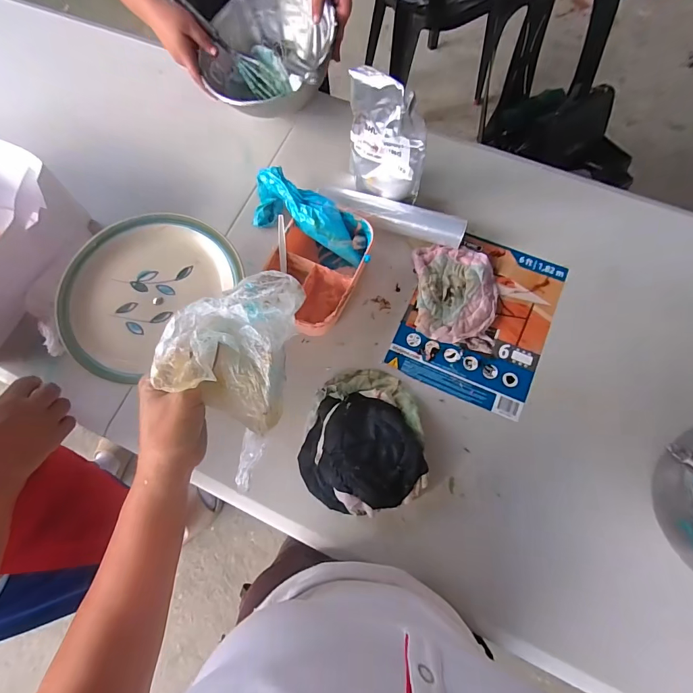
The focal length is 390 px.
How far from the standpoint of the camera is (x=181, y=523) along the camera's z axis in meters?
0.324

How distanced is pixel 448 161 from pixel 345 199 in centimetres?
22.3

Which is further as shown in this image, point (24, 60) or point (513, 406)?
point (24, 60)

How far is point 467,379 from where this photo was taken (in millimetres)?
622

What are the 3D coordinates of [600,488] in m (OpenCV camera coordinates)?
(0.360, 0.204, 0.571)

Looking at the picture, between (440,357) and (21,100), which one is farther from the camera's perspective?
(21,100)

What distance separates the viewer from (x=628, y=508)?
0.549m

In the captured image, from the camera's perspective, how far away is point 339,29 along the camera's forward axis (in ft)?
2.253

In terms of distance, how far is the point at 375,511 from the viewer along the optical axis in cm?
54.7

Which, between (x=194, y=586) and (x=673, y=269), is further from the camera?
(x=194, y=586)

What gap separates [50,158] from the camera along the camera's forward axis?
1.074 metres

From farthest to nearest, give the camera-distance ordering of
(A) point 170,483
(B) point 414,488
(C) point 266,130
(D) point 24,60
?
1. (D) point 24,60
2. (C) point 266,130
3. (B) point 414,488
4. (A) point 170,483

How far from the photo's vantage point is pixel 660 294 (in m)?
0.658

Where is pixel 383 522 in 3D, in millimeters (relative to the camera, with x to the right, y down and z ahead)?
(51, 249, 543)

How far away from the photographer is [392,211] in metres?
0.673

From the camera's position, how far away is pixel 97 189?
1.145 meters

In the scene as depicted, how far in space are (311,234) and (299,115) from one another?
0.290 meters

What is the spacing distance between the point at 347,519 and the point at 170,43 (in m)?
0.838

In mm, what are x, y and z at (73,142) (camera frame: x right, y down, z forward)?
(-779, -578, 1075)

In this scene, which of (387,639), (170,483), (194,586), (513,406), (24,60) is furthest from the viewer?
(194,586)

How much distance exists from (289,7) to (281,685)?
38.00 inches

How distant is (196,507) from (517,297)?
3.653ft

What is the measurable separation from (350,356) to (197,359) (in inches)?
13.65
